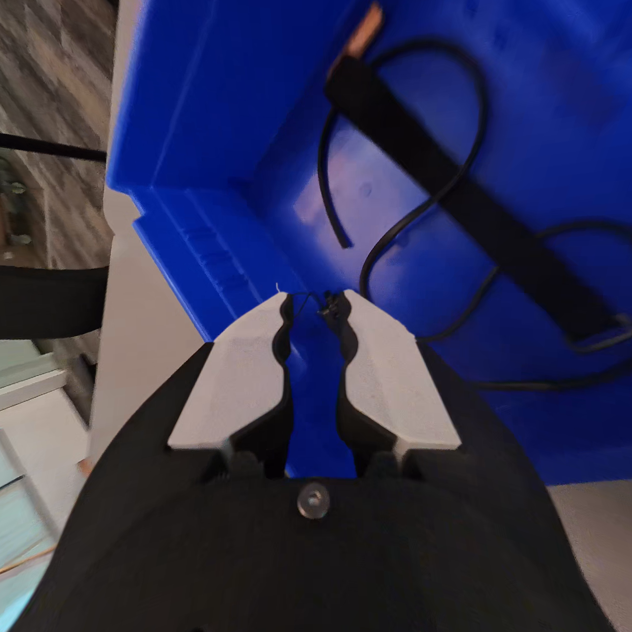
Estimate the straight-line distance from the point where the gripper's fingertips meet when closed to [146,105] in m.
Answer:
0.145

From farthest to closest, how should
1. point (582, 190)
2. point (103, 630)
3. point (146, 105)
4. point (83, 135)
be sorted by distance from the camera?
point (83, 135)
point (146, 105)
point (582, 190)
point (103, 630)

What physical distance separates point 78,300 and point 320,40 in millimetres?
873

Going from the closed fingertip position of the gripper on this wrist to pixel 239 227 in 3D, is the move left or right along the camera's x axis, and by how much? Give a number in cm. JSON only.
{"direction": "left", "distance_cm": 6.5}

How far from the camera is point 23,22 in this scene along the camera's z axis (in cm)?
167.1

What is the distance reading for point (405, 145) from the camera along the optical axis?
0.162 metres

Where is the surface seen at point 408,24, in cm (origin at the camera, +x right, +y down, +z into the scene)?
(5.2, -16.3, 14.9)

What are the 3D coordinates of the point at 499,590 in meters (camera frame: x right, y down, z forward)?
(0.027, 0.040, 0.039)

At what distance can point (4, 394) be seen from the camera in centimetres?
334.9

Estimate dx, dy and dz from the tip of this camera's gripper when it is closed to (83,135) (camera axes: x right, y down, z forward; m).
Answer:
(-1.473, -1.131, 1.537)

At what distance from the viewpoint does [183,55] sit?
0.461 feet

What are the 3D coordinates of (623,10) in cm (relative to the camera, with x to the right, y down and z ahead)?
(8.6, -8.6, 7.4)

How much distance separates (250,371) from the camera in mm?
82

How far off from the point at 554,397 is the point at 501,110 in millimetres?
162

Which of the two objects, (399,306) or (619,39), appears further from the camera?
(399,306)

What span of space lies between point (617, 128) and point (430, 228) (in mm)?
84

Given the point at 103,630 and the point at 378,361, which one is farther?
the point at 378,361

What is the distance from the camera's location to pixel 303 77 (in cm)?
18.1

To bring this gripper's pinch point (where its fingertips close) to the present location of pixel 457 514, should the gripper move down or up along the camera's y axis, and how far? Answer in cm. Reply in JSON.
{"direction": "down", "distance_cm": 4.6}

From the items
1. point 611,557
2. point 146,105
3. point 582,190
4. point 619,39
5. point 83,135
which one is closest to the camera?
point 619,39

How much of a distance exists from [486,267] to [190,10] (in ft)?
0.668

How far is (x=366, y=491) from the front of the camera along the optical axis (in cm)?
5.0

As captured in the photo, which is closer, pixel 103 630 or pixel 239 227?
pixel 103 630

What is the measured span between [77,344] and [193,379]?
404.6 centimetres

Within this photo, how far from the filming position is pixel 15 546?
292.5 cm

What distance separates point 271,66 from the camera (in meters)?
0.166

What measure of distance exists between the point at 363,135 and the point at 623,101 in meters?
0.121
